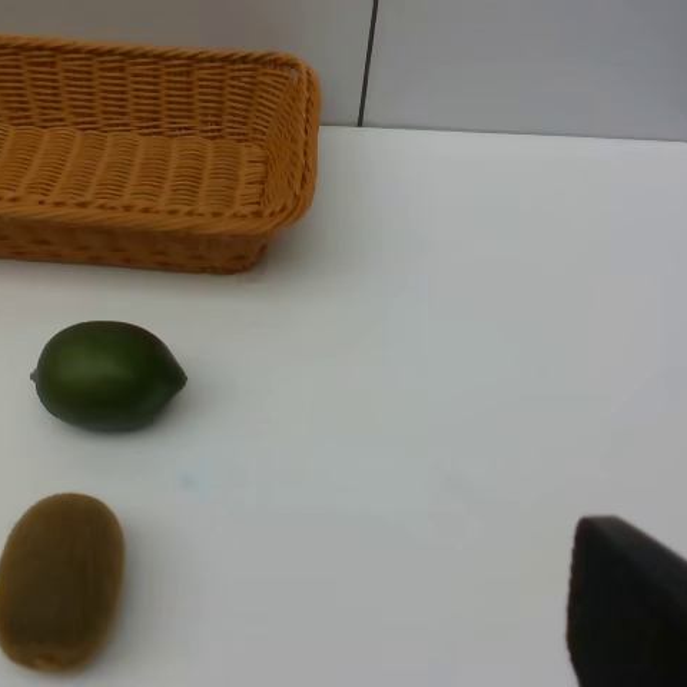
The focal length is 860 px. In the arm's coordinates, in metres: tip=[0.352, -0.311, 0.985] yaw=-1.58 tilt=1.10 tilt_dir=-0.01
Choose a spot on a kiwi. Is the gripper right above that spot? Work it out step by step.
Kiwi: at (57, 578)
Spot straight below the gripper: below the picture
Error right in the picture ≈ -0.084 m
Error up in the picture ≈ 0.110 m
Picture right, in the arm's axes = (cos(yaw), sin(yaw)) = (cos(-1.58), sin(-1.58)) = (-0.009, -1.000)
Picture up, in the arm's axes = (-sin(yaw), cos(yaw)) = (1.000, -0.009)
Move = error right × picture right + error up × picture up = -0.084 × (-0.009, -1.000) + 0.110 × (1.000, -0.009) = (0.111, 0.083) m
Goal = tip + move = (0.352, -0.311) + (0.111, 0.083) = (0.463, -0.228) m
Distance to move = √(0.111² + 0.083²) = 0.139 m
Lined up (within 0.02 m)? 0.139 ≥ 0.02, so no
